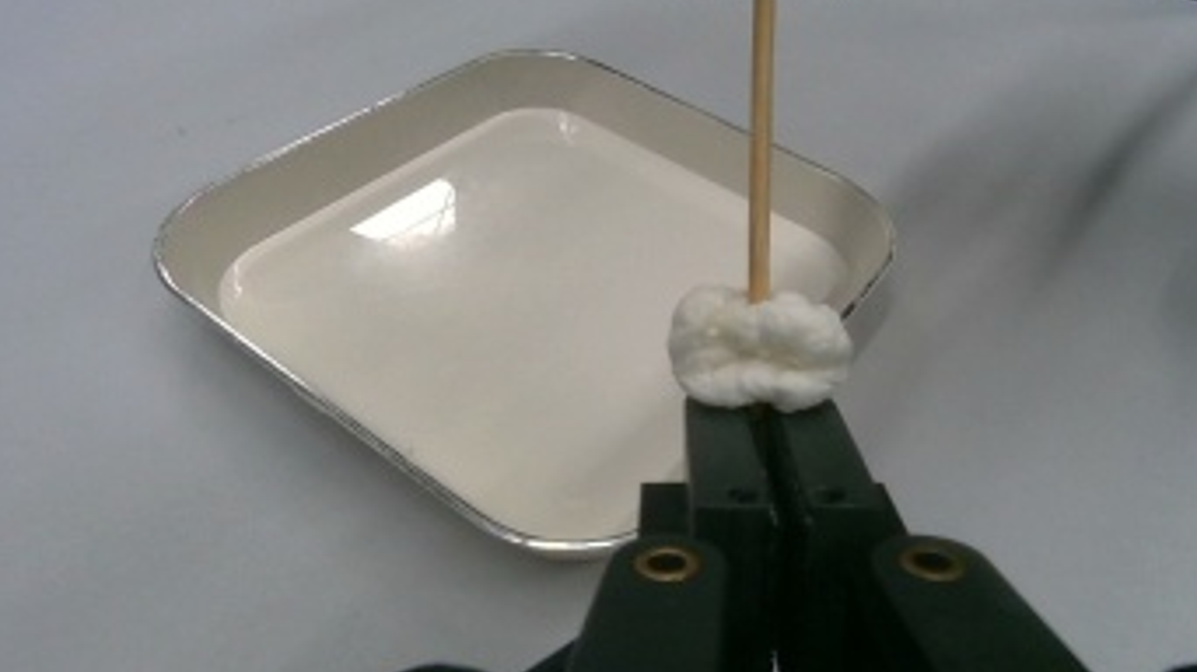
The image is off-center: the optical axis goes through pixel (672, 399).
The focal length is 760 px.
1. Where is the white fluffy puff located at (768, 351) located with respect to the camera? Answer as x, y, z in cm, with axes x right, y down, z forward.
(1.3, -0.7, 10.3)
